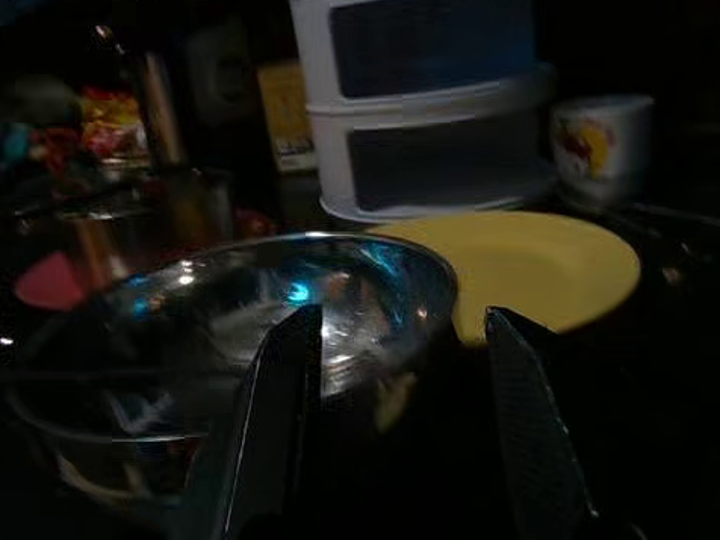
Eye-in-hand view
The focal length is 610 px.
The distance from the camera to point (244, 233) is 516 mm.
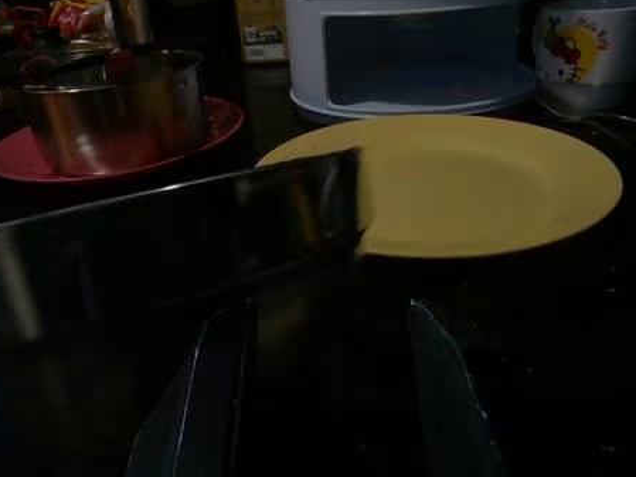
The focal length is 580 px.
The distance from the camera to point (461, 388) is 84 mm.
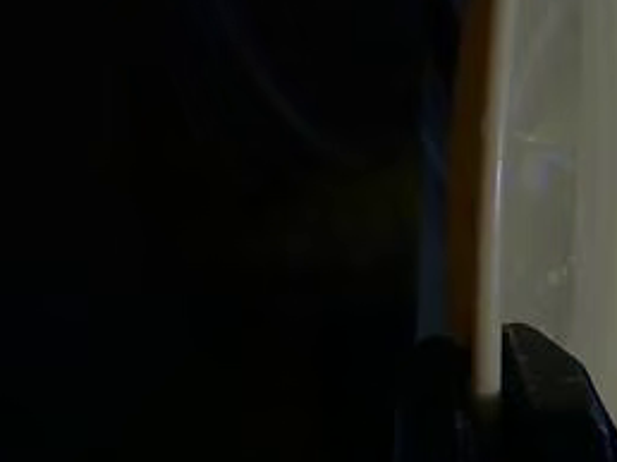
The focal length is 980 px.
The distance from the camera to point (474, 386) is 88 mm.
